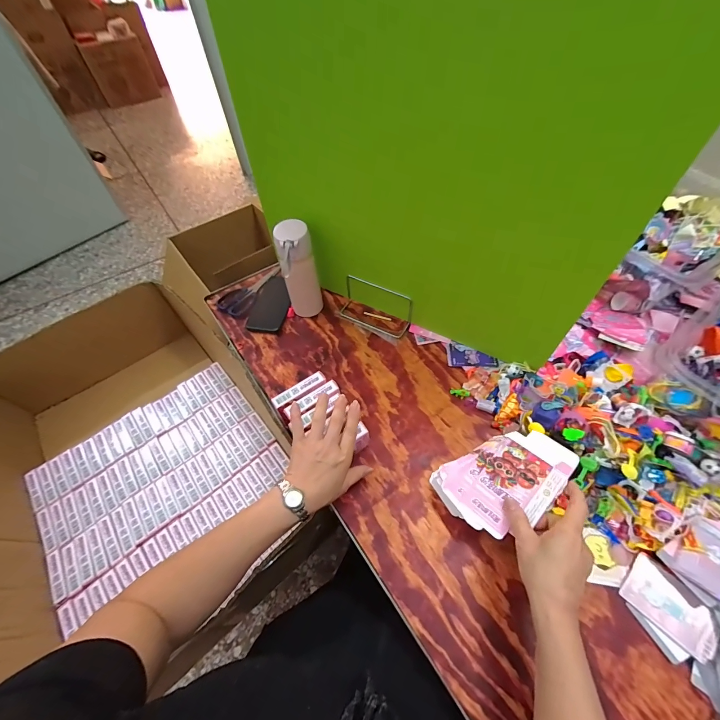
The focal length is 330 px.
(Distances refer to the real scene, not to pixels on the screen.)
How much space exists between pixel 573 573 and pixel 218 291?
79.8cm

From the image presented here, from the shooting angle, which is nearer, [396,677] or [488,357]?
[396,677]

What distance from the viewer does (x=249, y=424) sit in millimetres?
707

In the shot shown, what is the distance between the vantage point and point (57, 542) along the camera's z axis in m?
0.594

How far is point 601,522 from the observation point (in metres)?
0.458

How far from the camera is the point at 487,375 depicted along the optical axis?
1.969 feet

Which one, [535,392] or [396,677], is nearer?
[396,677]

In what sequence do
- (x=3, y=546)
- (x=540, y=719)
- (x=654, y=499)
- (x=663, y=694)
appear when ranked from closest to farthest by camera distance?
(x=540, y=719)
(x=663, y=694)
(x=654, y=499)
(x=3, y=546)

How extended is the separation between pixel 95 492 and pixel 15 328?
5.011ft

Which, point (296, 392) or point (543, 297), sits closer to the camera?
point (296, 392)

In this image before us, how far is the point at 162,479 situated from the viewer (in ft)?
2.150

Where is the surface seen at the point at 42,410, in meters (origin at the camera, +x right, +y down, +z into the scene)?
(-0.787, 0.124, 0.811)

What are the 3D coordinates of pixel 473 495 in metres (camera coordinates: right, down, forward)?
(0.154, 0.184, 0.444)

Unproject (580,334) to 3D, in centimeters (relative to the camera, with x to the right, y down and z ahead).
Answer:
(42.5, -5.0, 63.2)

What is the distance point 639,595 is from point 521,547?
0.184 m

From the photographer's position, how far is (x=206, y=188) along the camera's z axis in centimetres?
214.6

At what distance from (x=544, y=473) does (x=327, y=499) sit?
0.286 m

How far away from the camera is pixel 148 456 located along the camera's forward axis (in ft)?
2.244

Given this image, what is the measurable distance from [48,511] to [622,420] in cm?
103.5

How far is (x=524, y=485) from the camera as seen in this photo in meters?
0.434

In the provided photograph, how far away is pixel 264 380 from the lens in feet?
2.068

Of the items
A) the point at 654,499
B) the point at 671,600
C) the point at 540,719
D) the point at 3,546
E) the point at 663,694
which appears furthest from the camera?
the point at 3,546

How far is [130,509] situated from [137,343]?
453 millimetres
